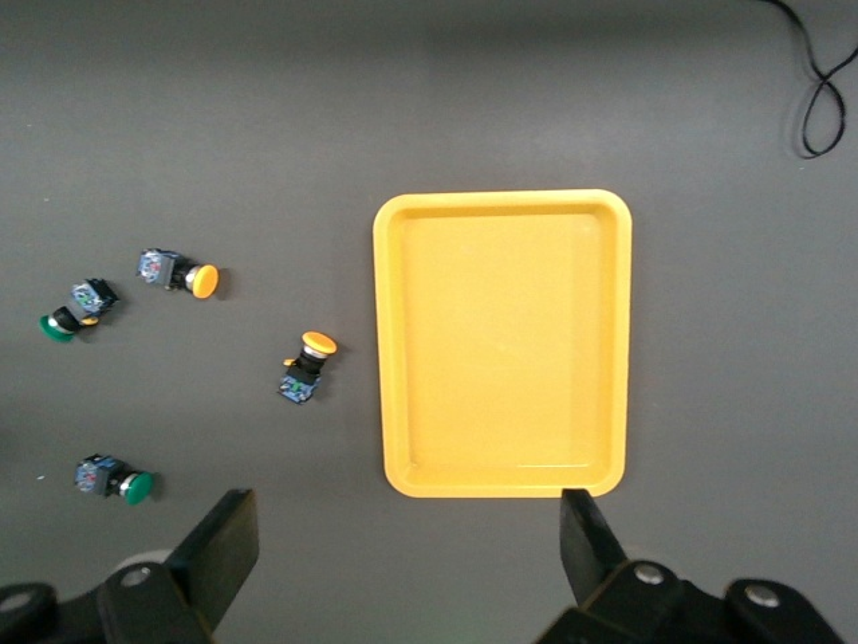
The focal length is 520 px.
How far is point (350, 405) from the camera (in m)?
0.606
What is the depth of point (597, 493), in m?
0.579
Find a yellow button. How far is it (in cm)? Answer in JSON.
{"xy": [317, 341], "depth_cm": 56.9}
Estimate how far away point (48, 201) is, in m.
0.581
